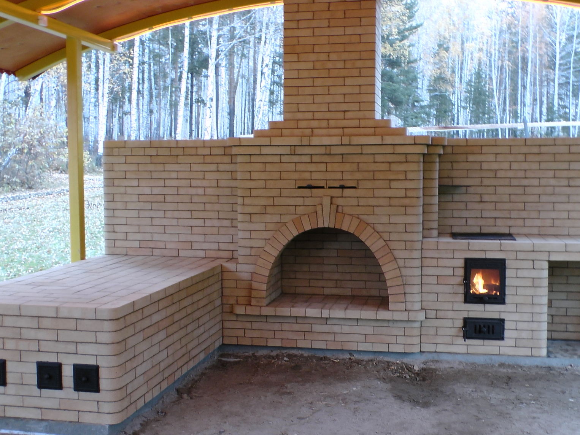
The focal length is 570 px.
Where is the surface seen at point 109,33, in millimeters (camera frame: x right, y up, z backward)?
(-2084, 2121, -6592)

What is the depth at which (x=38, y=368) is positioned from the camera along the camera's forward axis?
3.84m

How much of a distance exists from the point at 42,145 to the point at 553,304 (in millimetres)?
10975

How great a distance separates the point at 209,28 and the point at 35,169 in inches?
206

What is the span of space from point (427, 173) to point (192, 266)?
8.14ft

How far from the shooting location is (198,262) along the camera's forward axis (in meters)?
5.84

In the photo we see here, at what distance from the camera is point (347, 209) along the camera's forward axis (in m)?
5.53

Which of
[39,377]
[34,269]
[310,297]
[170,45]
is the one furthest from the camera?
[170,45]

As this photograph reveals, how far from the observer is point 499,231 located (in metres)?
5.96

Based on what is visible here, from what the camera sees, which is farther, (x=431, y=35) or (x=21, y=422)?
(x=431, y=35)

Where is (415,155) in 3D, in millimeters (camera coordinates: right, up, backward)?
(1177, 582, -5356)

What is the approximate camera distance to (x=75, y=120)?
6.23 m

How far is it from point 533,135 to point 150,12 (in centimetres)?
1099

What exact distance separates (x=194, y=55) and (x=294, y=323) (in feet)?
31.7

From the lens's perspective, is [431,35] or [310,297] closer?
[310,297]

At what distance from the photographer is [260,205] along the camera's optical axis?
5.72m

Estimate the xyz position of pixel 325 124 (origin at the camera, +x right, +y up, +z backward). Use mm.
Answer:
(347, 913, -5619)

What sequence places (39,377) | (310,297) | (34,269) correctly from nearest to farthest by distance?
(39,377) → (310,297) → (34,269)

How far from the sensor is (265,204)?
571 centimetres

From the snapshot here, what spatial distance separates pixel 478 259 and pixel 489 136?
974 centimetres

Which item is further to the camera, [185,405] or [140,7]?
[140,7]

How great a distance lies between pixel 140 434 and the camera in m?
3.94

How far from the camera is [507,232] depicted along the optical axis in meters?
5.93
